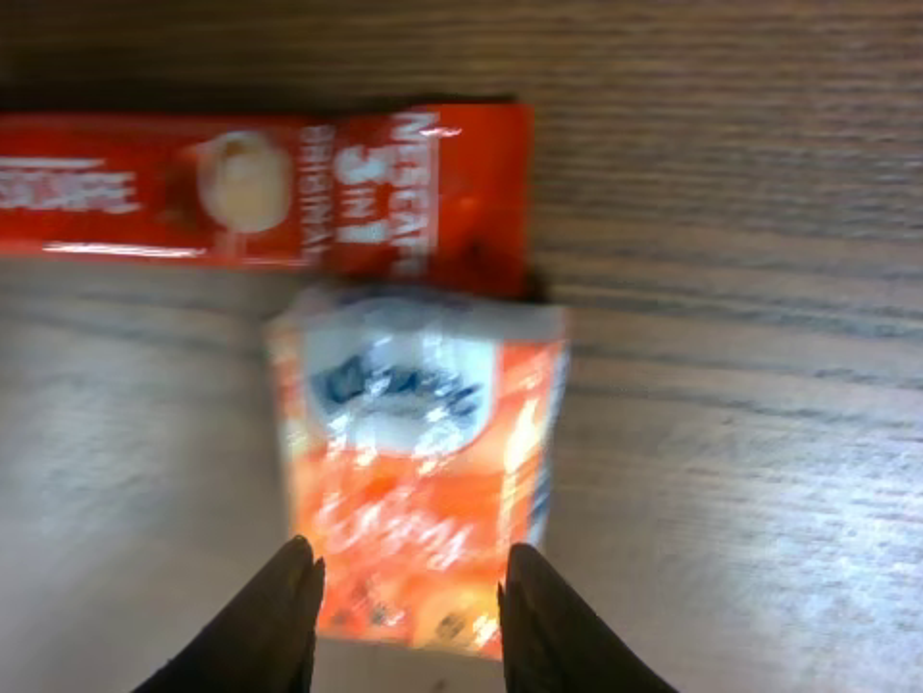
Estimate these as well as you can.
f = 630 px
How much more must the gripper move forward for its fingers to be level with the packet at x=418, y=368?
2.5 cm.
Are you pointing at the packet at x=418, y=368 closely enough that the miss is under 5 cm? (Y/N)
Y.
